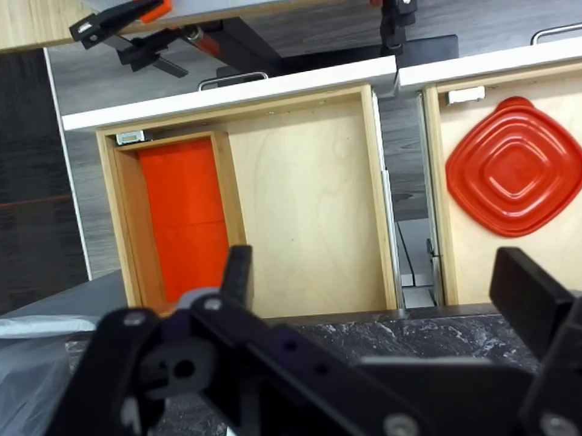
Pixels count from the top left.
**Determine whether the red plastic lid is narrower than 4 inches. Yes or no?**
No

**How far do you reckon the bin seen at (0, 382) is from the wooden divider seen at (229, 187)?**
28.5 inches

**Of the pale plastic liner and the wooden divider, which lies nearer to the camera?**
The wooden divider

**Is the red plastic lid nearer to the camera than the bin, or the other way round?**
The red plastic lid

